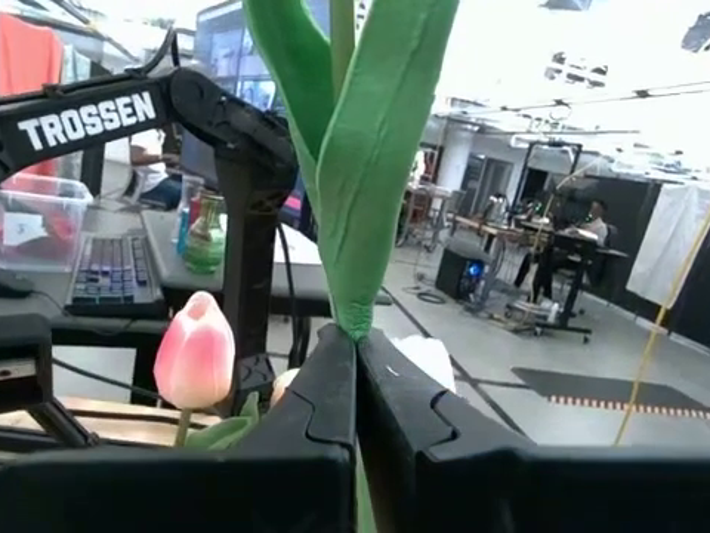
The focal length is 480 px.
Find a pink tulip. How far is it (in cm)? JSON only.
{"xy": [193, 369], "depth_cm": 17.8}
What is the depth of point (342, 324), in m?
0.104
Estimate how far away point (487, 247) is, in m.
5.581
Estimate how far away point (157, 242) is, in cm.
100.2
